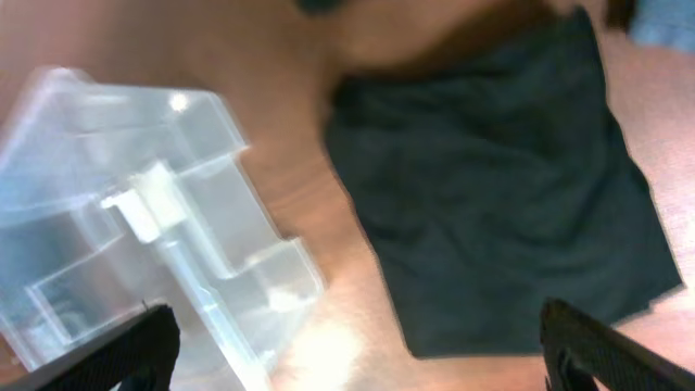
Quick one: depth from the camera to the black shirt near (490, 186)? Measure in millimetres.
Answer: Approximately 258 millimetres.
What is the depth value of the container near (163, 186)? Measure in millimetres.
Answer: Approximately 262 millimetres.
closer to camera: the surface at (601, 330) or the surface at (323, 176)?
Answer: The surface at (601, 330).
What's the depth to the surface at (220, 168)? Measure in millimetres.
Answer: Approximately 372 millimetres.
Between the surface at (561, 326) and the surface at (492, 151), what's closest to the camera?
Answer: The surface at (561, 326).
